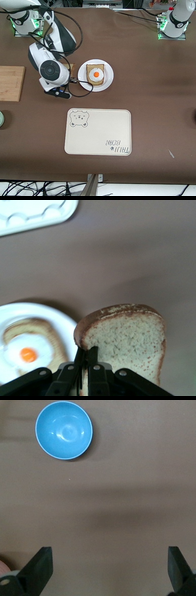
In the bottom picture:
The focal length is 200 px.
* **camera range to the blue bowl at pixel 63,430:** 49.6cm
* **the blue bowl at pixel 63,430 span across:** 13.4cm
